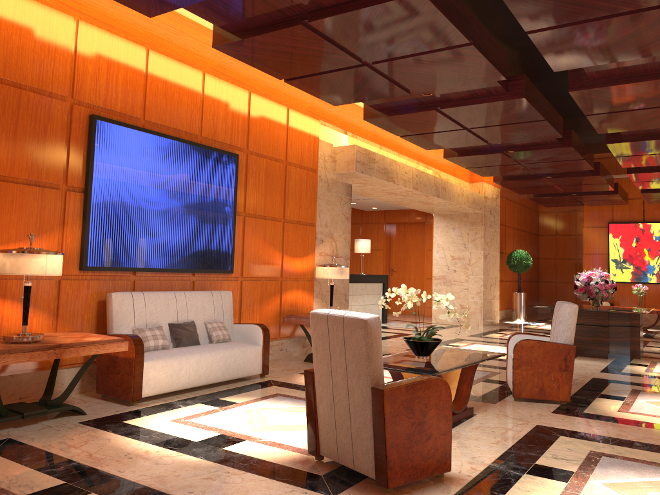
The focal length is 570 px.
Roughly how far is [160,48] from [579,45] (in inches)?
164

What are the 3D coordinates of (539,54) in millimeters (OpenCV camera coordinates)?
(2794, -2267, 7606)

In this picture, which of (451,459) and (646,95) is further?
(646,95)

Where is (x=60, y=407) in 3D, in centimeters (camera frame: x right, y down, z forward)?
(-205, 139, 434)

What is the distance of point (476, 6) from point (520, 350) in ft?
12.2

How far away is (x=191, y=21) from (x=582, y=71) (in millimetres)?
4416

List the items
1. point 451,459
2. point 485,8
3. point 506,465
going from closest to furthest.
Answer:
point 451,459
point 506,465
point 485,8

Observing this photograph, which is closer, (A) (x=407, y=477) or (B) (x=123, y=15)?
(A) (x=407, y=477)

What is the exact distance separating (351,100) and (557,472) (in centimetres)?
474

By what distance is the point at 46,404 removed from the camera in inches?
174

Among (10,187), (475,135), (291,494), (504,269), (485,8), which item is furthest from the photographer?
(504,269)

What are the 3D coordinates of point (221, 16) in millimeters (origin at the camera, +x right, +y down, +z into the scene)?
(-946, -1814, 4975)

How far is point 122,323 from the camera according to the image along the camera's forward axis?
5263mm

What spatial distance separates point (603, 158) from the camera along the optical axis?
14.0 m

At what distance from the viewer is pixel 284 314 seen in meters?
7.77

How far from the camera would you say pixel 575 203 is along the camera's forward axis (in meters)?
15.9

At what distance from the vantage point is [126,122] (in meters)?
5.68

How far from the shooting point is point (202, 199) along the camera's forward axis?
645 cm

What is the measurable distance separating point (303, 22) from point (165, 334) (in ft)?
10.6

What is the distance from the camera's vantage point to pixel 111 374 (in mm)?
4988

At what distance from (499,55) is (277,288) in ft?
13.1

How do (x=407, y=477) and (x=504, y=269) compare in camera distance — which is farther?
(x=504, y=269)

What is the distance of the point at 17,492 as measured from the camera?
2960mm
